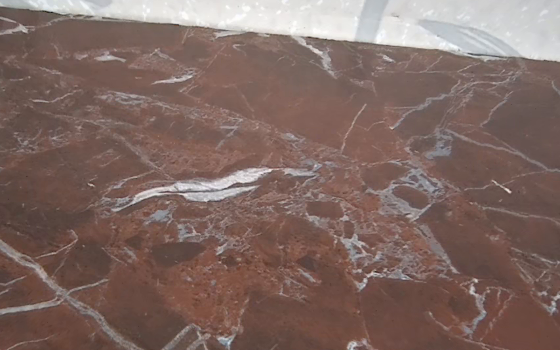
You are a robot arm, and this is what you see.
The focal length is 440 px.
Give the range difference of the spot at (123, 96) relative to the spot at (451, 259).
Answer:
2.0 inches
Work out how far the spot at (69, 77) is from the camera's viewpoint.
Answer:
12.2 inches
Camera-to-spot at (75, 339) range?
Answer:
6.9 inches
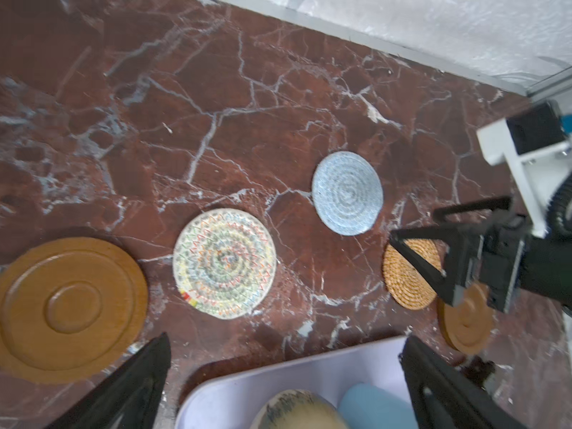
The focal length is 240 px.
Give the range difference of the spot at (133, 130) relative to the spot at (516, 167).
Answer:
2.0 inches
Work out how far the spot at (17, 49) is from the camera's viewpoint.
Answer:
8.5 inches
Camera-to-spot at (35, 89) range?
Answer:
8.5 inches
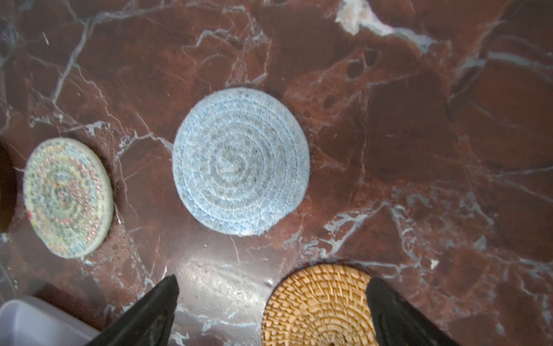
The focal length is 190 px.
Give the range difference of the spot at (54, 79) relative to the spot at (273, 84).
Answer:
1.7 inches
Work out how far the spot at (217, 203) is from the camera's viewpoint.
Answer:
6.0 inches
Camera-to-spot at (276, 23) range?
Answer:
5.7 inches
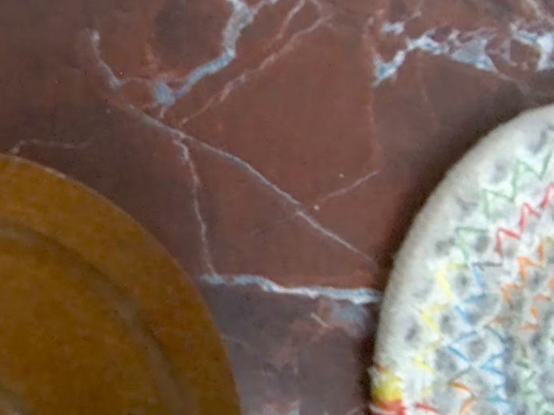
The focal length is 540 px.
Work out how far the spot at (38, 111) is from the camera's viewpoint.
Answer:
3.5 inches
Camera-to-spot at (150, 204) range?
Answer:
4.0 inches
